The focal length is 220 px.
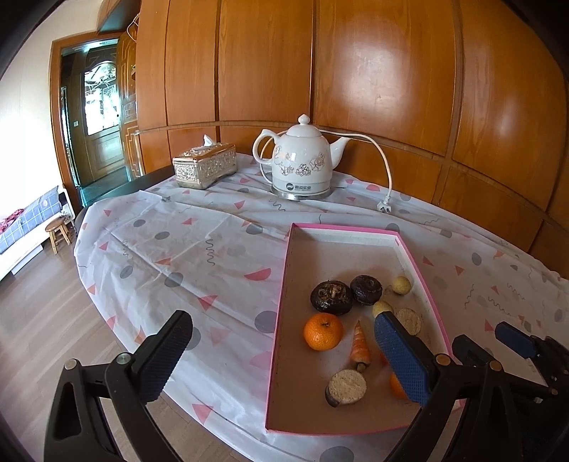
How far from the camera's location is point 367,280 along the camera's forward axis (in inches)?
10.00

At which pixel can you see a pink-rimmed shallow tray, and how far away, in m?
(285, 284), 0.257 m

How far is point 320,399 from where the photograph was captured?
0.16 m

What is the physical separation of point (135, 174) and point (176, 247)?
7.579 ft

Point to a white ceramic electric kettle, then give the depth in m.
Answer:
[301, 161], 0.445 m

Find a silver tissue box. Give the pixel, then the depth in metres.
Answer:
[205,166], 0.534 metres

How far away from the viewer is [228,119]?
0.67 m

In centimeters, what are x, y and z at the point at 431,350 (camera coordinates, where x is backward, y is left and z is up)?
(-19.2, -17.4, -12.0)

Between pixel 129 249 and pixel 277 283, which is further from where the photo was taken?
pixel 129 249

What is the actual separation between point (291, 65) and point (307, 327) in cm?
64.8

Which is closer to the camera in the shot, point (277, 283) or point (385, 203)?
point (277, 283)

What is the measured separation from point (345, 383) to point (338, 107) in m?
0.59

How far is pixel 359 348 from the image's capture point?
187mm

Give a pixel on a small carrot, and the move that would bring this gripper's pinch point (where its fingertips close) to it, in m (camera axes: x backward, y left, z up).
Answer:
(360,347), offset (-0.058, -0.076, -0.062)

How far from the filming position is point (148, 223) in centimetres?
41.6

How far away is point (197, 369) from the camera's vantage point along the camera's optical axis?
186mm

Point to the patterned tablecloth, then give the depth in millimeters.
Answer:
(178, 255), 326 millimeters

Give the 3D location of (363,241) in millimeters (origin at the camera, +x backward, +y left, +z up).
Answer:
(-352, -137, 11)

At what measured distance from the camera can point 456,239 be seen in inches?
14.06

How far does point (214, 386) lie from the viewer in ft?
0.57

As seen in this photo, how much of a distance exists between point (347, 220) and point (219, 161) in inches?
15.69

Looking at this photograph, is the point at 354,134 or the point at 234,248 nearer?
the point at 234,248
